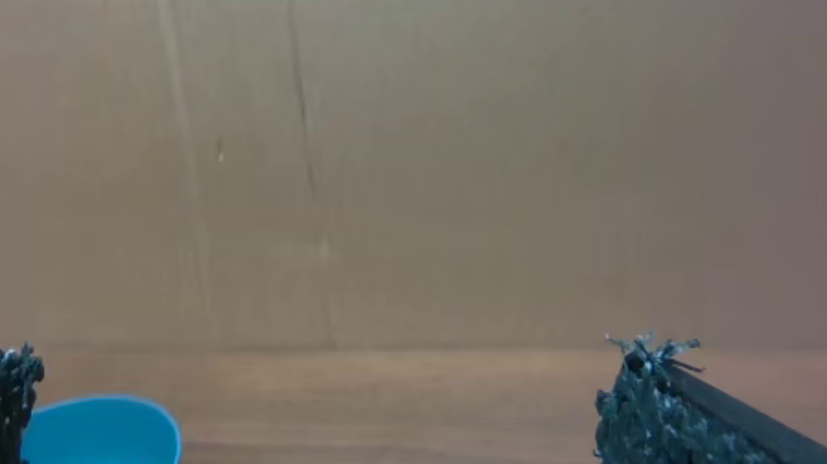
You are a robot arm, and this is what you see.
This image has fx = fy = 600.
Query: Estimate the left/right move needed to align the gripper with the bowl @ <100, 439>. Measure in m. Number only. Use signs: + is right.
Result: -0.159
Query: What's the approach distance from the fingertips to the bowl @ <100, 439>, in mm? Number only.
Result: 225
